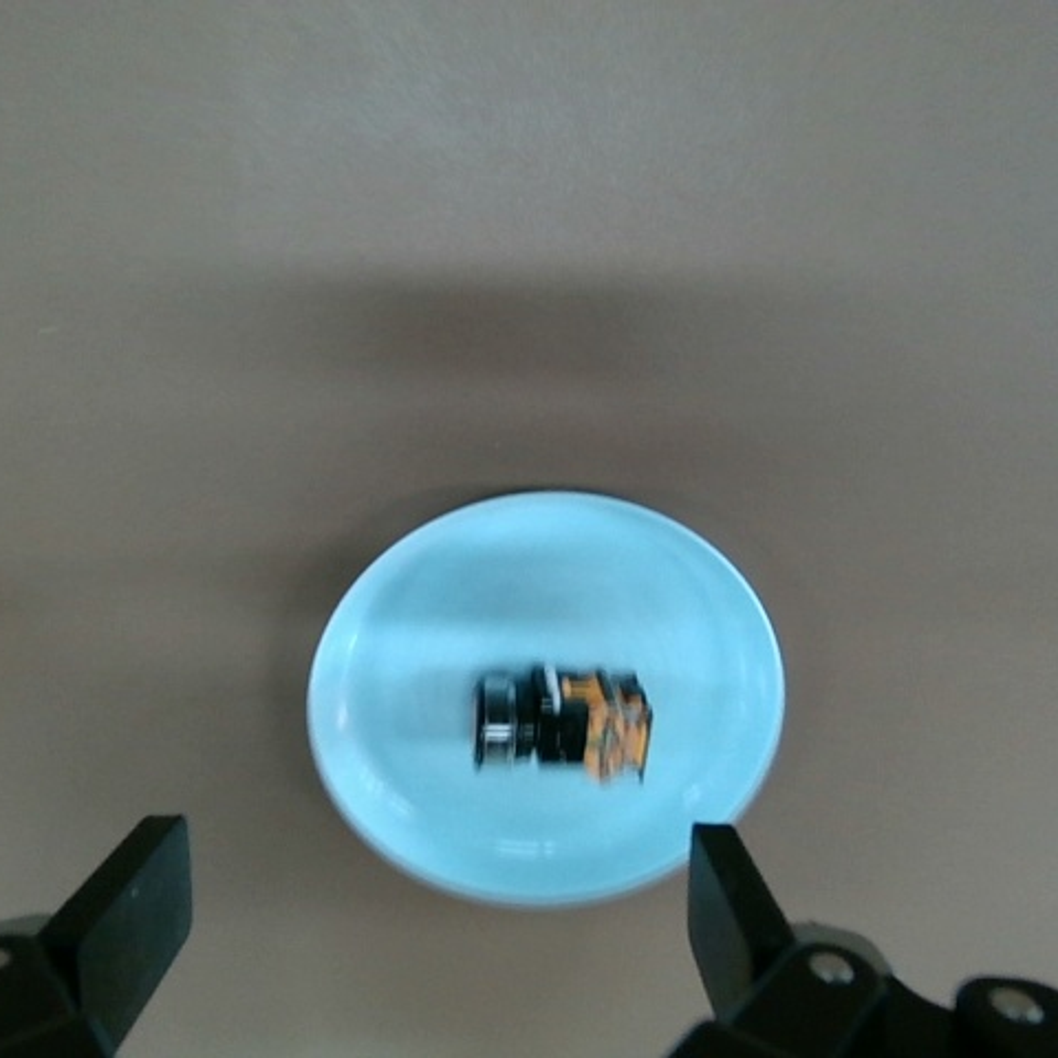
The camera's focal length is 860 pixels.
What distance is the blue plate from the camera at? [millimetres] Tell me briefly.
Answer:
Approximately 331 mm.
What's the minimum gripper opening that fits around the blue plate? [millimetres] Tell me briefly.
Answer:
It measures about 183 mm.
